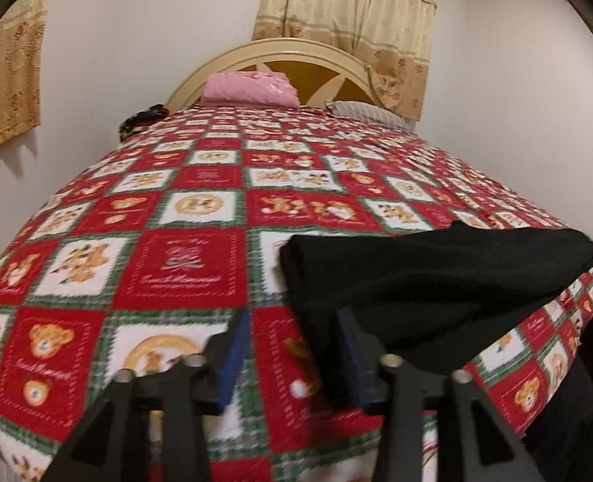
Of the black pants at (x=440, y=282) and the spot at (x=292, y=103), the more remote from the camera is the spot at (x=292, y=103).
Along the optical axis, the spot at (x=319, y=103) is offset behind the bedspread at (x=184, y=265) by 148.5 cm.
Seen from the camera, the spot at (x=172, y=139) lies at a depth of 49.7 cm.
